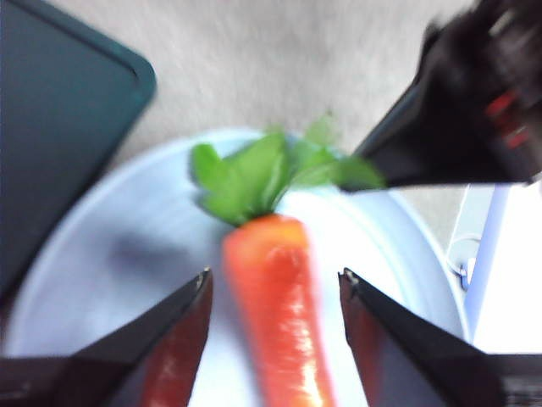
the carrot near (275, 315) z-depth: 11.5 cm
